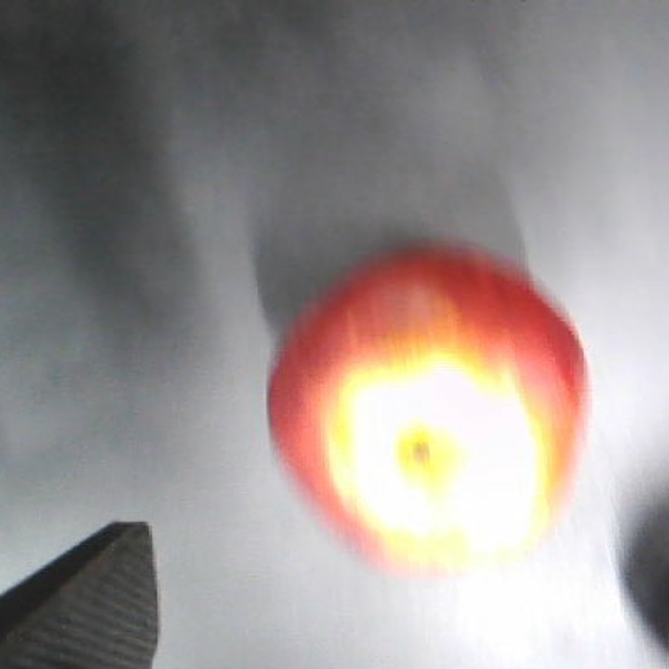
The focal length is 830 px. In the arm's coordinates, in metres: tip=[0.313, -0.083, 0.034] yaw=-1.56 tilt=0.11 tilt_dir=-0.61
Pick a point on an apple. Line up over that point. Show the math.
Apple: pixel (425, 388)
Spot straight below the gripper: (440, 457)
Offset right in the image ~ -0.003 m
Offset up in the image ~ 0.015 m
Image right, in the arm's axes = (cos(yaw), sin(yaw)) = (cos(-1.56), sin(-1.56)) = (0.011, -1.000)
Image up, in the arm's axes = (-sin(yaw), cos(yaw)) = (1.000, 0.011)
Move = offset right * image right + offset up * image up = -0.003 * (0.011, -1.000) + 0.015 * (1.000, 0.011) = (0.015, 0.003) m
Goal = tip + move = (0.313, -0.083) + (0.015, 0.003) = (0.328, -0.080) m
Distance to move = sqrt(0.015**2 + 0.003**2) = 0.015 m
Lined up before moving (within 0.02 m)? 0.015 < 0.02, so yes
